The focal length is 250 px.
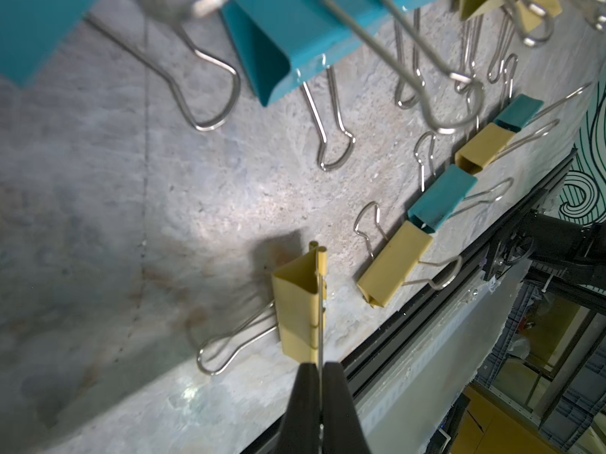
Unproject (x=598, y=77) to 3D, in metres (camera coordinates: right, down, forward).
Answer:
(0.484, -0.229, 0.389)

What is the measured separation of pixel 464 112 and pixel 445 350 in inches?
12.08

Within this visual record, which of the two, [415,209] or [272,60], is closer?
[272,60]

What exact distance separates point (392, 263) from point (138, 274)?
0.398 feet

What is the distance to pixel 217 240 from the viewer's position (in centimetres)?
9.1

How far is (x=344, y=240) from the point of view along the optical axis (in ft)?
0.436

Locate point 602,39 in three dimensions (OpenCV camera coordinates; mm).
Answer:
(400, -236, 319)

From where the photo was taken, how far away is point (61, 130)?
61 mm

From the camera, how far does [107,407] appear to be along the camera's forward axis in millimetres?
88

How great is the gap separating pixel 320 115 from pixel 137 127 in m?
0.060

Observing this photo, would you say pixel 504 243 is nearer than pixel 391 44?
No

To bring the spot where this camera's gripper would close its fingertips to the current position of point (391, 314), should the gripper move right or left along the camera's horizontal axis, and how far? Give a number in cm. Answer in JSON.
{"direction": "right", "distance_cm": 6.4}

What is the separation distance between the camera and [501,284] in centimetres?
44.6

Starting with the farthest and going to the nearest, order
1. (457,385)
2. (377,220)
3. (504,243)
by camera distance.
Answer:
(457,385) > (504,243) > (377,220)

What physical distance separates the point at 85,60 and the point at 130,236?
0.132 ft

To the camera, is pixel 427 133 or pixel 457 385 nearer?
pixel 427 133

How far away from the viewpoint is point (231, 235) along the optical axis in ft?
0.308

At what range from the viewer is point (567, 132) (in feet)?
1.234

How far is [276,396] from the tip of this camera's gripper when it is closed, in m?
0.064

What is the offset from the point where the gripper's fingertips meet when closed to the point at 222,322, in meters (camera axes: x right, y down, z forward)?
(-0.038, -0.016, 0.010)

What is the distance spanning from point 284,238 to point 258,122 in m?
0.044

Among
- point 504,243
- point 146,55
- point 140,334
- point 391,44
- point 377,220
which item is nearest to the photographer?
point 146,55

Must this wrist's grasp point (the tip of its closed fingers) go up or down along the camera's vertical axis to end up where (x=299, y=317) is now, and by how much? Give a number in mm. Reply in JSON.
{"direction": "up", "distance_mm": 17}

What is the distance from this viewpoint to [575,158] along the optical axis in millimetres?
505

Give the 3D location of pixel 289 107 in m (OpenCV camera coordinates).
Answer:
(-0.005, -0.039, 0.090)

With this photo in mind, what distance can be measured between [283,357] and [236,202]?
3.36 inches

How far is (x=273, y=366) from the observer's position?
131 millimetres
